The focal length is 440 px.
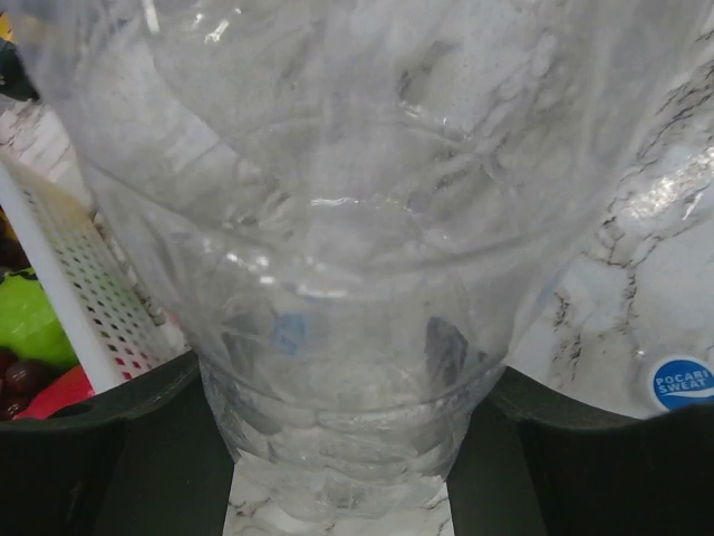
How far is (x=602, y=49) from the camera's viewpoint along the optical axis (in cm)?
24.7

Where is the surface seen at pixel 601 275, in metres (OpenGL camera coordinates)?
(0.127, -0.001, -0.227)

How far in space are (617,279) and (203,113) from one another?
267 millimetres

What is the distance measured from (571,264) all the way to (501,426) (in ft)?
0.617

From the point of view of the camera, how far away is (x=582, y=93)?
250mm

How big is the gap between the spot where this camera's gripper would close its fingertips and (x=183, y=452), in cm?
6.9

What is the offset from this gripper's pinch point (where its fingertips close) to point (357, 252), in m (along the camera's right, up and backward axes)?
(0.005, 0.030, -0.098)

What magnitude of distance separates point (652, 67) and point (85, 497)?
0.302 m

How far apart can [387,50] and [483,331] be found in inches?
7.66

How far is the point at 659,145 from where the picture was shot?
0.741 feet

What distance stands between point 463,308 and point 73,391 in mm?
227

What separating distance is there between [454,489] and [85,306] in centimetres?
22.5

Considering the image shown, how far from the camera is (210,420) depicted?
10.7 centimetres

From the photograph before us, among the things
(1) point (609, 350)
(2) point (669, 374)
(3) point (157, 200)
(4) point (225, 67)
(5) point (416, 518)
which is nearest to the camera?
(2) point (669, 374)

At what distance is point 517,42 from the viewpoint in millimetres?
266

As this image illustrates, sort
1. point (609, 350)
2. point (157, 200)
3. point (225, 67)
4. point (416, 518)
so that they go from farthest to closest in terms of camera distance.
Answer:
point (225, 67), point (157, 200), point (416, 518), point (609, 350)

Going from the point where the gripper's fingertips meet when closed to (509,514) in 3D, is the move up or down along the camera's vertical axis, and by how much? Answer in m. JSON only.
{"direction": "down", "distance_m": 0.021}

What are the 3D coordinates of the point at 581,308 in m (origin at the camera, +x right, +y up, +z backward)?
(0.117, -0.019, -0.228)

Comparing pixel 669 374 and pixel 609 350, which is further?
pixel 609 350

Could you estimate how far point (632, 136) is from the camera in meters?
0.239

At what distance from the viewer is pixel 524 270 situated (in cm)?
24.6

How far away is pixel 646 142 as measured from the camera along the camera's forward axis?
22.8cm

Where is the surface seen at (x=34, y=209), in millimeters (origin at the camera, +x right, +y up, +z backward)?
(-210, 41, -278)

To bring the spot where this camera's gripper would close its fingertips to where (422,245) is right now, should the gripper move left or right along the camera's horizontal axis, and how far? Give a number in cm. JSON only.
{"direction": "right", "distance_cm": 4.3}

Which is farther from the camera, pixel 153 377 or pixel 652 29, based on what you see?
pixel 652 29

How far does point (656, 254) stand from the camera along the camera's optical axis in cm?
21.9

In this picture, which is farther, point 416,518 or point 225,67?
point 225,67
